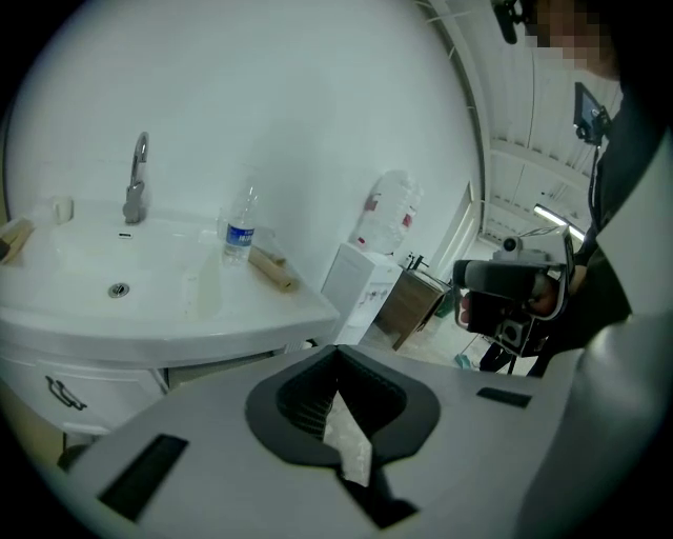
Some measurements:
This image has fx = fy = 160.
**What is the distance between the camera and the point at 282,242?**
The camera is 71.4 centimeters from the point at 282,242.

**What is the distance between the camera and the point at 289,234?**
The camera is 71.4 centimeters from the point at 289,234.

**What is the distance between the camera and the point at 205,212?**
The camera is 45.6 centimeters from the point at 205,212.

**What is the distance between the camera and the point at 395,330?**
The camera is 152.8 centimeters from the point at 395,330.

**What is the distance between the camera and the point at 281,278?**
The camera is 37.6 centimeters from the point at 281,278.

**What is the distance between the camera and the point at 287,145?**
The camera is 50.6 centimeters from the point at 287,145.

